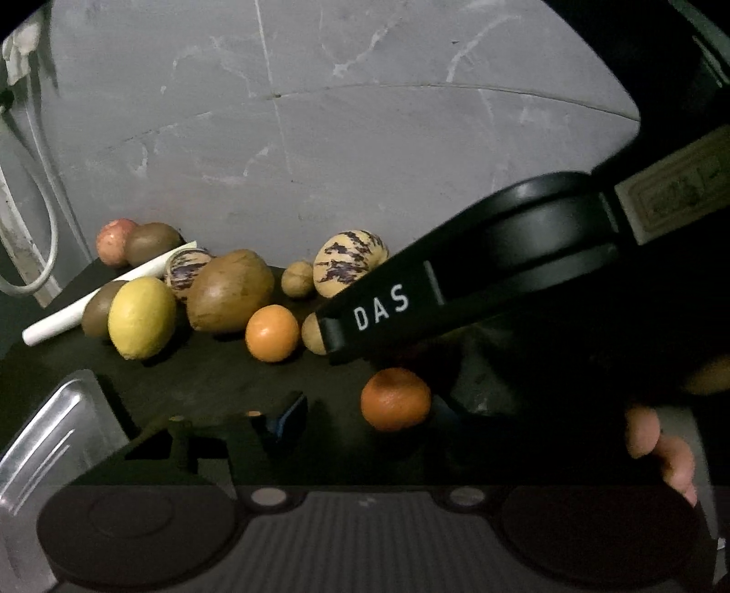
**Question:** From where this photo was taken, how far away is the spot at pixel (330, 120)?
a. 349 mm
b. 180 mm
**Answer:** b. 180 mm

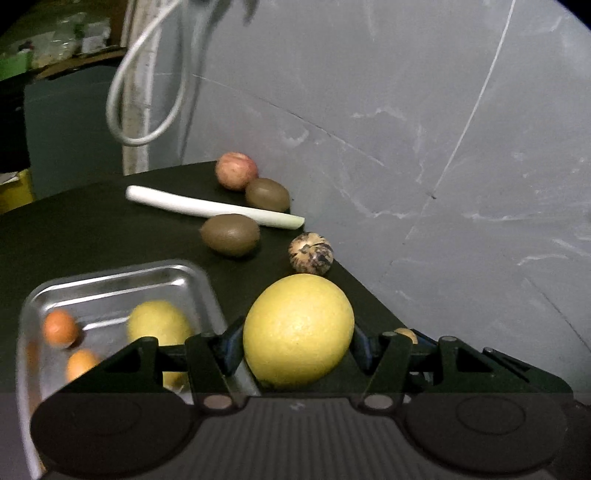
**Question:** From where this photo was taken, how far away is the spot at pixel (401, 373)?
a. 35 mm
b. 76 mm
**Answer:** b. 76 mm

